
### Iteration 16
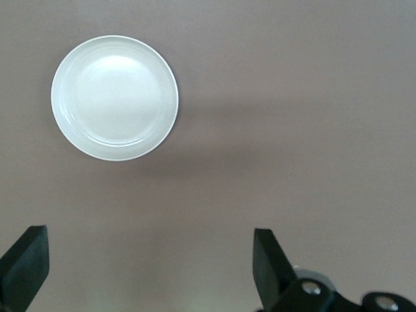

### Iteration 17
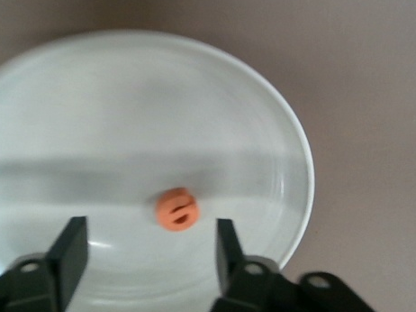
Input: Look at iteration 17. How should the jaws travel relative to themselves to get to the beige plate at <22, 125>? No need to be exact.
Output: left by 7 cm, up by 5 cm, forward by 2 cm

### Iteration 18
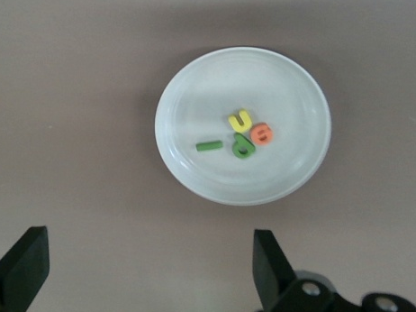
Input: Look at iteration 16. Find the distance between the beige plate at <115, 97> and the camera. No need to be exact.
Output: 56 cm
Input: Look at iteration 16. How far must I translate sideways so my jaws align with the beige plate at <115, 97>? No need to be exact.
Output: left by 8 cm
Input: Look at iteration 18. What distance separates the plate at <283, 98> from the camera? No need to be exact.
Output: 40 cm
